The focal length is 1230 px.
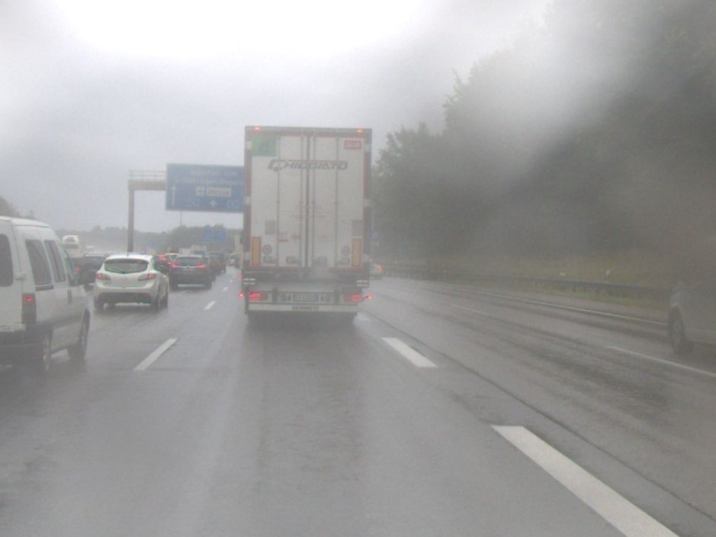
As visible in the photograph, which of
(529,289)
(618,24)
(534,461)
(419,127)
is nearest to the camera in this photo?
(534,461)

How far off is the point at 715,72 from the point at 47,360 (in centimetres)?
5268

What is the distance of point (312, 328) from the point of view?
82.0 ft

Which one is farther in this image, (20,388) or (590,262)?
(590,262)

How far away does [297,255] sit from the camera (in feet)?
82.0

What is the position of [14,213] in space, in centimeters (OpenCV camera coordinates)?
(-389, -59, 1381)

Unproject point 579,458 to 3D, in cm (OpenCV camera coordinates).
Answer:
(167, 136, 940)

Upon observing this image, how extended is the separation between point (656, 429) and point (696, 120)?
6098cm

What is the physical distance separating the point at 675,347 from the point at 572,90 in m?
58.7

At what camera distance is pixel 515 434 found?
10.6 metres

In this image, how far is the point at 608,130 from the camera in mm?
66574

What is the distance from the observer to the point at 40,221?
13988mm

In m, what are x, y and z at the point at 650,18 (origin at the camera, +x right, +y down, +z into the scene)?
(15.67, -12.78, 66.46)

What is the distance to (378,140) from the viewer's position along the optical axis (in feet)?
82.1

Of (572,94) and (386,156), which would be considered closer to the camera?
(386,156)

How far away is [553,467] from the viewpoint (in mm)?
8940

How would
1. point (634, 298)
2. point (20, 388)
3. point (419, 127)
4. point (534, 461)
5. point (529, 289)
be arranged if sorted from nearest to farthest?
point (534, 461)
point (20, 388)
point (419, 127)
point (634, 298)
point (529, 289)

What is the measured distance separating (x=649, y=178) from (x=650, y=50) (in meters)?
6.40

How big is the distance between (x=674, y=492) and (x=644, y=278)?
148 feet

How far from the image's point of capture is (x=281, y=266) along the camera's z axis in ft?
81.5

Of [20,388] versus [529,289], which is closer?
[20,388]

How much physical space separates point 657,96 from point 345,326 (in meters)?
45.4

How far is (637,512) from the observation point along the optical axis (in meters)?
7.41
